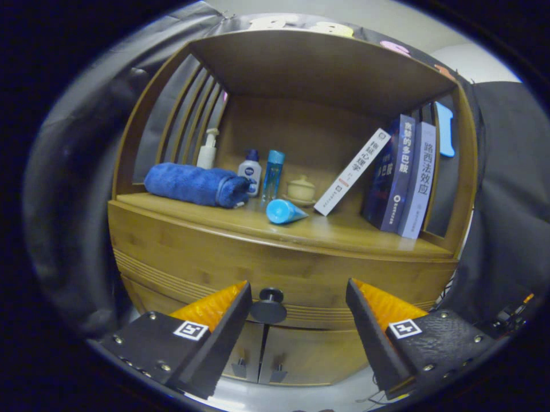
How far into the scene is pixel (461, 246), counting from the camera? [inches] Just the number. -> 6.6
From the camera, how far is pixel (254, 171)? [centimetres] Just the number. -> 47.5
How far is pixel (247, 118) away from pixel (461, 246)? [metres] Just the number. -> 0.645
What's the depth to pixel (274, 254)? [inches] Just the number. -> 7.0
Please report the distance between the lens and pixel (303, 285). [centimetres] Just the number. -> 17.7
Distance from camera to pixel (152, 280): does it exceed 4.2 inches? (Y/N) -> Y
